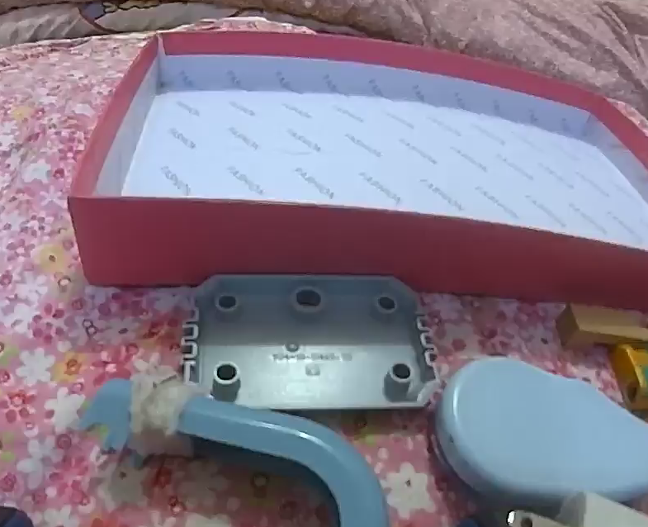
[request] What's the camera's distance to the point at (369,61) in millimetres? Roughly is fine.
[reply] 280 mm
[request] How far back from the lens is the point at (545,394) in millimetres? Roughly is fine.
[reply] 125 mm
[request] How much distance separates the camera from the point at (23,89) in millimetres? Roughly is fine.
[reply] 261 mm
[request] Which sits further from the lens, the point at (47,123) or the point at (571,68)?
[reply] the point at (571,68)
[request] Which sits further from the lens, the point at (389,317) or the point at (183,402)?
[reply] the point at (389,317)
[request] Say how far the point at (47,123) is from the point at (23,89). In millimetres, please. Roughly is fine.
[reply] 78 mm
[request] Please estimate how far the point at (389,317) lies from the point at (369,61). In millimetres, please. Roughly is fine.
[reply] 192 mm
